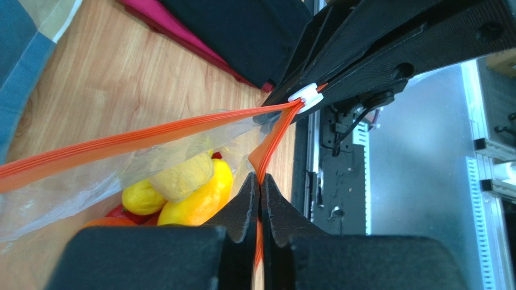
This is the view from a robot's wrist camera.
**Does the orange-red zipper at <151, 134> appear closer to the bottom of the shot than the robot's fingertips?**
no

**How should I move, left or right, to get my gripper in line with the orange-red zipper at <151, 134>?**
left

